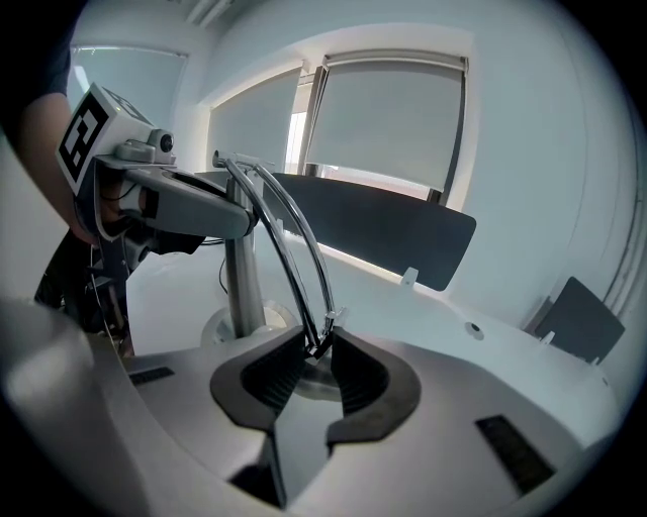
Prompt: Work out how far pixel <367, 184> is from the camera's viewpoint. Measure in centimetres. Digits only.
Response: 76.9

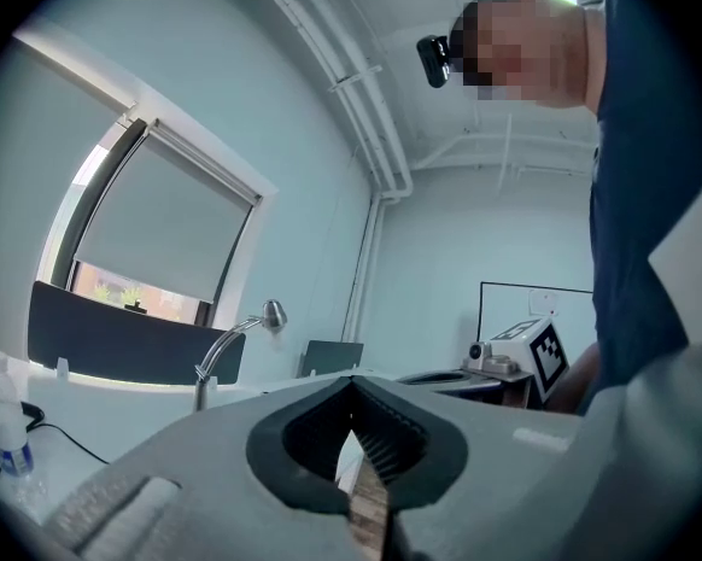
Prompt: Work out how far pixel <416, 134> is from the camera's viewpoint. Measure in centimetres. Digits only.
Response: 189.6

